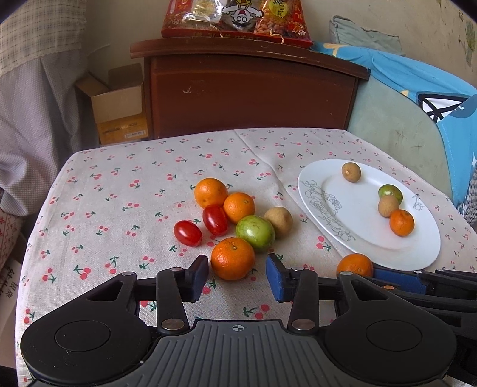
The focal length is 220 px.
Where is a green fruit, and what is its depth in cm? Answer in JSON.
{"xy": [254, 229], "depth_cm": 17.2}
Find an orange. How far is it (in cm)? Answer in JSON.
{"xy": [232, 257], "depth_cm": 15.3}
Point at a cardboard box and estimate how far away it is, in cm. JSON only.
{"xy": [118, 104], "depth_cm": 40.8}
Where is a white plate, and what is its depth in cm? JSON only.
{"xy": [345, 207], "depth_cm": 23.6}
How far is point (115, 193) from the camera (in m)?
0.228
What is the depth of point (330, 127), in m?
0.472
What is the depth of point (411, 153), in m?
0.330
